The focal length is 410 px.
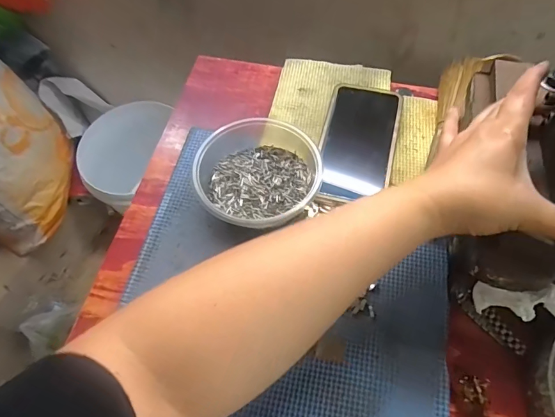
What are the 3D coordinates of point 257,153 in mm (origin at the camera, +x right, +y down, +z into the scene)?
(-20, -55, 407)

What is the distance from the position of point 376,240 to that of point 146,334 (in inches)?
5.87

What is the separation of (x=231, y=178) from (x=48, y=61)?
95.7 centimetres

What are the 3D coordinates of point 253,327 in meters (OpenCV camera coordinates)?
(-0.014, 0.068, 0.233)

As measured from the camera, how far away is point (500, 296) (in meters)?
0.318

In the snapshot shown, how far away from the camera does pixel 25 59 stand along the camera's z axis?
41.54 inches

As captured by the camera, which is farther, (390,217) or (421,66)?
(421,66)

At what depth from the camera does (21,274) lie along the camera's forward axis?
0.971 metres

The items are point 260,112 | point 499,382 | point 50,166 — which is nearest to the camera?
point 499,382

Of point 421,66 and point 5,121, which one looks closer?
point 421,66

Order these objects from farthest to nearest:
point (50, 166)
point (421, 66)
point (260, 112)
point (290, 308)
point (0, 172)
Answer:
point (50, 166)
point (0, 172)
point (421, 66)
point (260, 112)
point (290, 308)

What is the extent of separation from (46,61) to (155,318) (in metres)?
1.112

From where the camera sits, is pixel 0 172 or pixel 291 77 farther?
pixel 0 172

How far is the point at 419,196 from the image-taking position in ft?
0.894

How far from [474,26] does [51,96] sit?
0.899 m

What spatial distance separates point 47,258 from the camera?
1.018 meters

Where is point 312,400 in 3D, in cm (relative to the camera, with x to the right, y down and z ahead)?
(2.7, 14.7, 30.9)

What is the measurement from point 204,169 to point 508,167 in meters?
0.248

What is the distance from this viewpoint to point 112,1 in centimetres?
88.6

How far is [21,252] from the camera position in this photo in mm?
954

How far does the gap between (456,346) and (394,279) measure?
7.2 cm

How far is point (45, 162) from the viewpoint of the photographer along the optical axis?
0.897 metres

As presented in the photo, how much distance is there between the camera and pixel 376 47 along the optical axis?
25.41 inches
